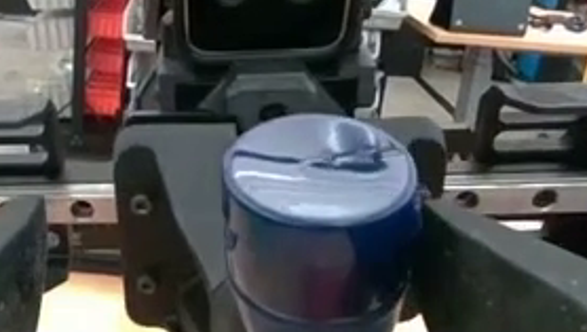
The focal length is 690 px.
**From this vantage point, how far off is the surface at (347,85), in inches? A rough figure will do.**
8 in

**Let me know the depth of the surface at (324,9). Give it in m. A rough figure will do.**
0.18 m

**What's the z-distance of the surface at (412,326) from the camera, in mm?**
554 mm

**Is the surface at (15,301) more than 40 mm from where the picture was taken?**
yes

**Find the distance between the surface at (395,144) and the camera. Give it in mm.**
106 mm

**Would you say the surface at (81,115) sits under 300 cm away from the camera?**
yes

